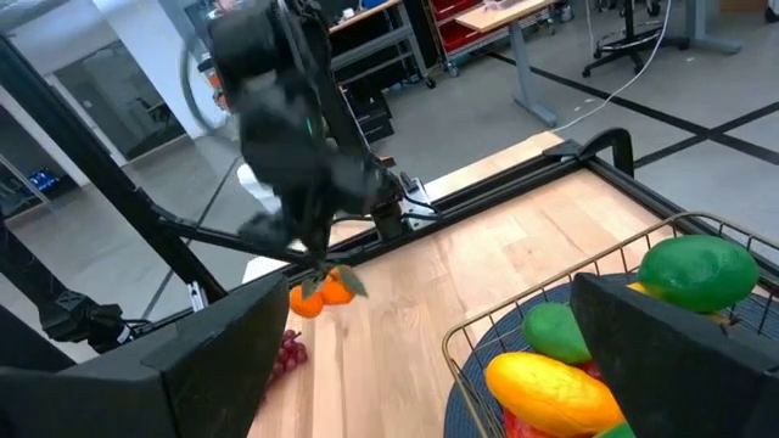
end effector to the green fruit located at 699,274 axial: 180 mm
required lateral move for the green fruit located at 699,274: right
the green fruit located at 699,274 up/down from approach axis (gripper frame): down by 93 mm
